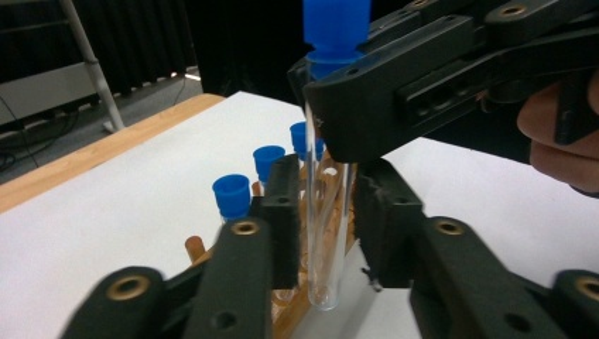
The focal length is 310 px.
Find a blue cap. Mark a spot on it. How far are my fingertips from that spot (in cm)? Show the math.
Where the fingertips would meet: pixel (327, 187), depth ≈ 11.2 cm
Blue cap: pixel (232, 187), depth ≈ 14.0 cm
Ahead = object depth − fingertip depth = 14.0 − 11.2 = 2.8 cm
Right of the fingertips ≈ -4.1 cm
Down from the fingertips ≈ 0.1 cm
Total distance = √(ahead² + right² + down²) = √(2.8² + (-4.1)² + 0.1²) = 5.0 cm
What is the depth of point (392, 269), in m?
0.080
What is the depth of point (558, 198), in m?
0.312
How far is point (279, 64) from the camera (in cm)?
122.3
